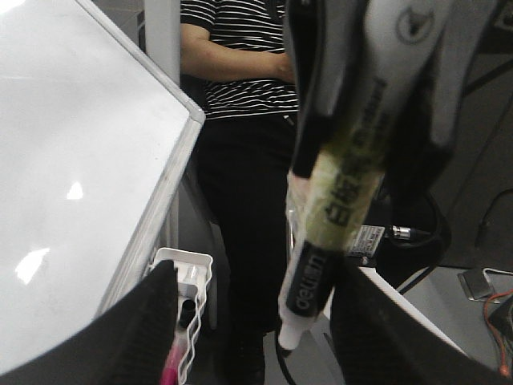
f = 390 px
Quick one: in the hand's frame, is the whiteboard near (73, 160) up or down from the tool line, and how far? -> down: 0.023 metres
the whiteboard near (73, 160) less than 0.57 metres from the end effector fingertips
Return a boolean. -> true
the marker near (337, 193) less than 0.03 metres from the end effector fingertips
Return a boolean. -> false
